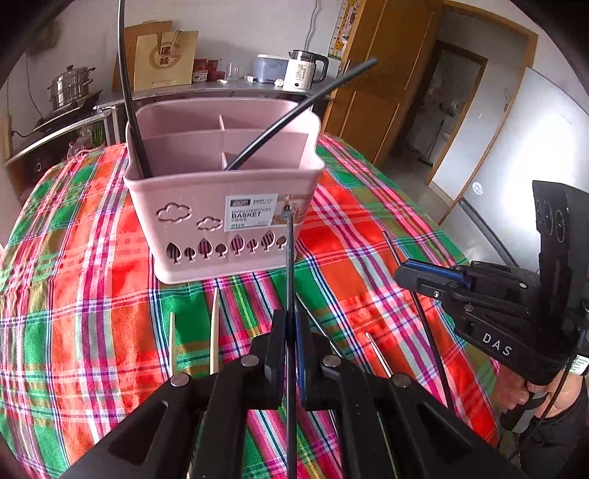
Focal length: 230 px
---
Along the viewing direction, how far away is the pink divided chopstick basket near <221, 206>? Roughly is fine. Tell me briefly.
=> Roughly 15 cm from the viewpoint.
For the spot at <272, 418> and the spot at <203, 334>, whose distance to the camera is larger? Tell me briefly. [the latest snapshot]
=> It's the spot at <203, 334>.
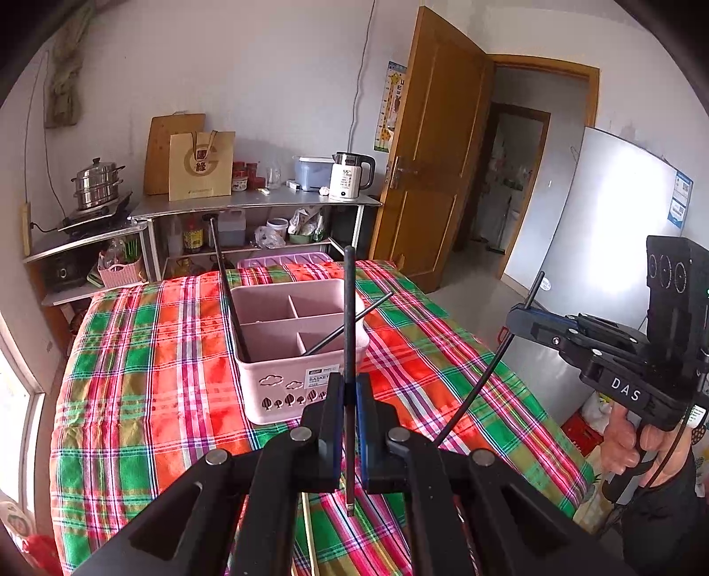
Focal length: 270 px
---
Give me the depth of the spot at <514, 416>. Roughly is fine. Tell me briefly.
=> The spot at <514, 416> sits about 37 cm away.
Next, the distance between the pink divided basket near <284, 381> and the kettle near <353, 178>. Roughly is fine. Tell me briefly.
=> Roughly 115 cm.
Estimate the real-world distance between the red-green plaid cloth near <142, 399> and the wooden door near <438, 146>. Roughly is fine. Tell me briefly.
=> My estimate is 170 cm.
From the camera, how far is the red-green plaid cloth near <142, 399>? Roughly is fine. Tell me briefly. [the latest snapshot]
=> Approximately 28 cm.
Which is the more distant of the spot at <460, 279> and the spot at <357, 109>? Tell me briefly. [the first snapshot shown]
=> The spot at <357, 109> is further away.
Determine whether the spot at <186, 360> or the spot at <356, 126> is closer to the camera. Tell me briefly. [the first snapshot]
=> The spot at <186, 360>, I think.
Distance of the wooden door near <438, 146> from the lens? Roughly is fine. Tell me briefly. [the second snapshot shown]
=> I'd say 133 cm.
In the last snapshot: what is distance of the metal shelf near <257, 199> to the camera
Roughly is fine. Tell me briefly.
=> 111 cm or so.
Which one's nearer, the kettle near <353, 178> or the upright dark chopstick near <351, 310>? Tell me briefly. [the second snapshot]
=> Closer: the upright dark chopstick
